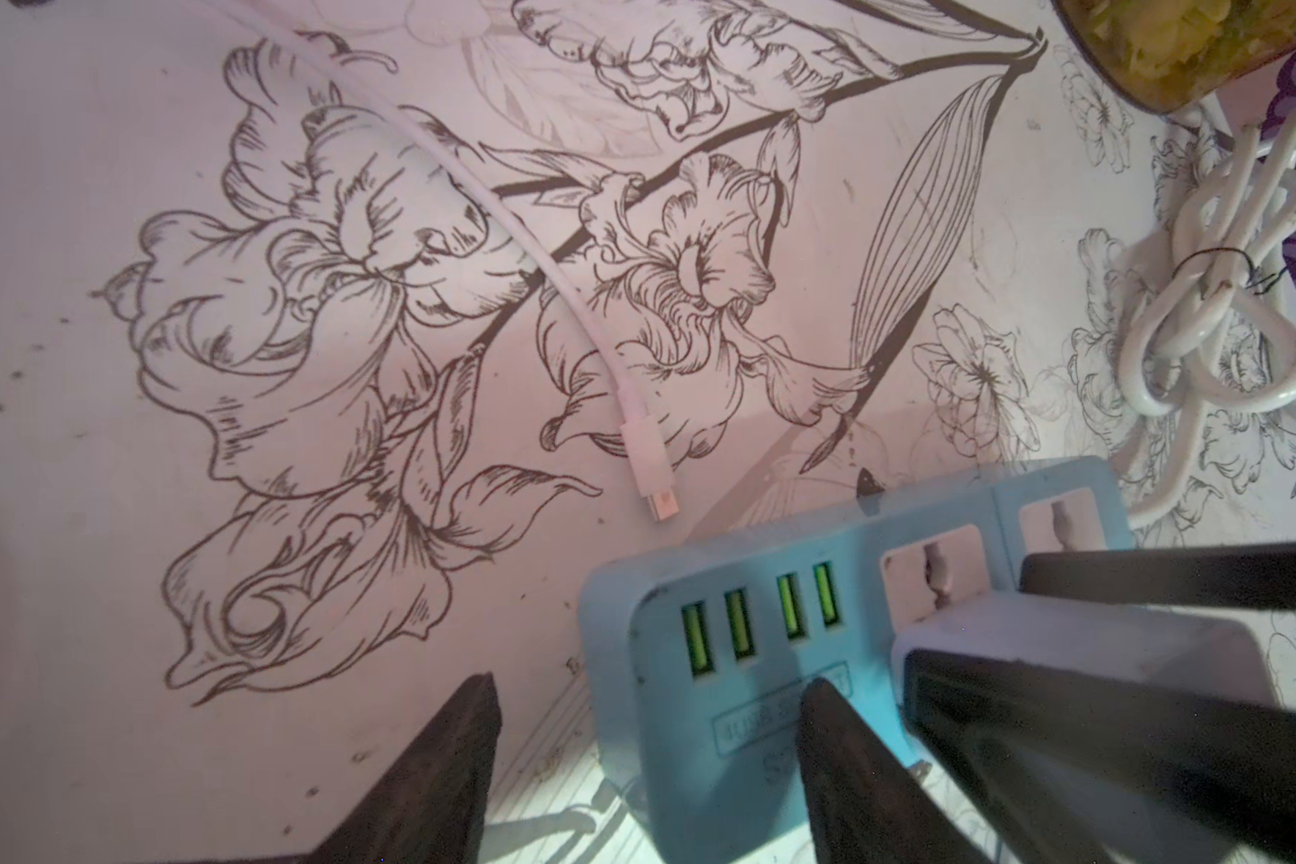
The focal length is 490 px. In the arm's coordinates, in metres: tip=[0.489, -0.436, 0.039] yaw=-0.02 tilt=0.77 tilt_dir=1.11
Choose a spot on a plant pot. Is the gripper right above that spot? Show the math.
Plant pot: pixel (1187, 42)
Where the gripper would land: (651, 705)
Error right in the image ≈ 0.266 m
Error up in the image ≈ 0.242 m
Image right, in the arm's axes = (cos(yaw), sin(yaw)) = (cos(-0.02), sin(-0.02)) = (1.000, -0.020)
Image up, in the arm's axes = (-sin(yaw), cos(yaw)) = (0.020, 1.000)
Move = error right × image right + error up × image up = 0.266 × (1.000, -0.020) + 0.242 × (0.020, 1.000) = (0.271, 0.237) m
New position = tip + move = (0.489, -0.436) + (0.271, 0.237) = (0.760, -0.199) m
Distance to move = √(0.271² + 0.237²) = 0.360 m
Lined up (within 0.02 m)? 0.360 ≥ 0.02, so no
